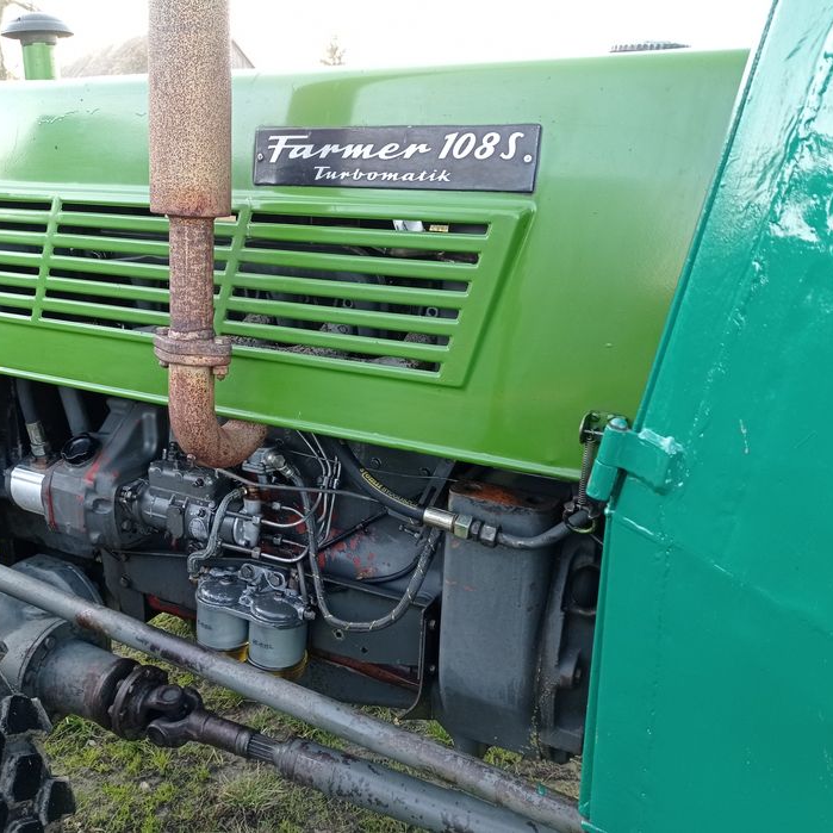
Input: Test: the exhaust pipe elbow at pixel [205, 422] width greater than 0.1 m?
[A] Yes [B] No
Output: B
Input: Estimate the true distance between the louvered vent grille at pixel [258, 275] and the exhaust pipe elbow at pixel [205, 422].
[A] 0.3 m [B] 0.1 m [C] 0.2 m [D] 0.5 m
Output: C
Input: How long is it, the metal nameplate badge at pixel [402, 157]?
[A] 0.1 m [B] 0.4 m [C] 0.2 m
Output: B
